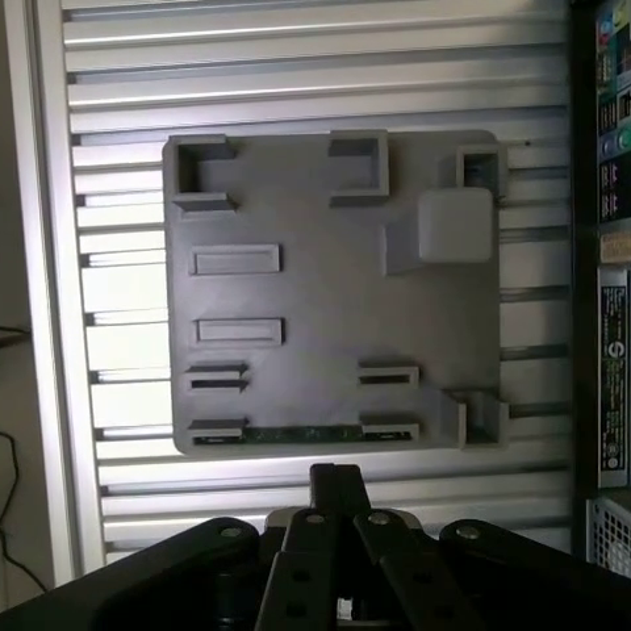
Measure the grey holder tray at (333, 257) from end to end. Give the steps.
Actual size: about 21.5 cm
Edge pixels: (170, 297), (498, 286)
Apparent size = sqrt((498 - 170)^2 + (297 - 286)^2) = 328 px
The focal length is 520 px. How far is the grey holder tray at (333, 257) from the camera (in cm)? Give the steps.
Depth = focal length * actual size / apparent size = 520 * 21.5 / 328 = 34.1 cm
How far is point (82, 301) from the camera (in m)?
0.349
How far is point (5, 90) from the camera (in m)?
1.162
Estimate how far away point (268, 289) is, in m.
0.337
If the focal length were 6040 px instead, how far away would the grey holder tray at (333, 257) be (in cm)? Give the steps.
Depth = focal length * actual size / apparent size = 6040 * 21.5 / 328 = 395.9 cm
